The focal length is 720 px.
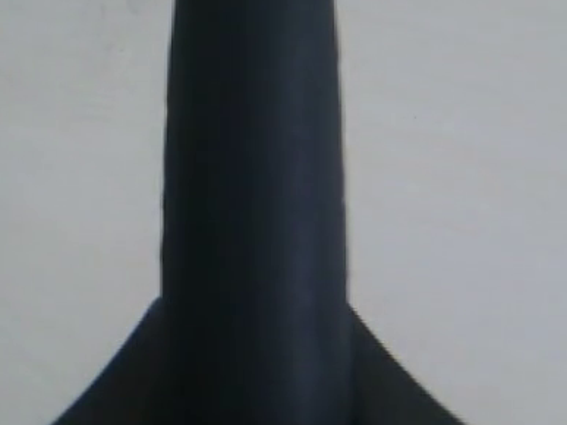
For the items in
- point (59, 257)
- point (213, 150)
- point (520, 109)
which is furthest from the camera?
point (520, 109)

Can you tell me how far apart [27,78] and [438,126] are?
16.4cm

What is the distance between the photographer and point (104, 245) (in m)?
0.266

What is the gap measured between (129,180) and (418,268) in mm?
112

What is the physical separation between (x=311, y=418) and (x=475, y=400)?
0.194 meters

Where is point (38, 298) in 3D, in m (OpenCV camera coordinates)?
(-0.088, 0.031, 0.261)

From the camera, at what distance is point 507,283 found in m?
0.270

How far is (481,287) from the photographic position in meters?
0.269

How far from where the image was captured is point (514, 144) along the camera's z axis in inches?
11.12

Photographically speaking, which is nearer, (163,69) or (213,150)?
(213,150)

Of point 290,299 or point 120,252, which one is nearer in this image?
point 290,299

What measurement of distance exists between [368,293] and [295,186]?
0.635ft

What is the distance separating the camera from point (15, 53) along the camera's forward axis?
28.3cm

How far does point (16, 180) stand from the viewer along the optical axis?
271 millimetres

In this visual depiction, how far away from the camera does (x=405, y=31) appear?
0.291 meters

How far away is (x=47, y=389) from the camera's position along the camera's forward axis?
10.02 inches

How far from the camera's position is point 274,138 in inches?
3.03

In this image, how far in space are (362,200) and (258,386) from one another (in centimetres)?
20.1

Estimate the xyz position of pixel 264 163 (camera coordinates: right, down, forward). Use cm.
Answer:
(-0.2, -0.5, 7.7)

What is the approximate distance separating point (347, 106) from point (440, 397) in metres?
0.111

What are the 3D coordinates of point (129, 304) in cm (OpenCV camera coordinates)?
(-5.6, 3.3, 26.2)

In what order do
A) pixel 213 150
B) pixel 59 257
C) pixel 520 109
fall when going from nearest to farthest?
pixel 213 150 → pixel 59 257 → pixel 520 109

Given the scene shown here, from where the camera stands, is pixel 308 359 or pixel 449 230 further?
pixel 449 230
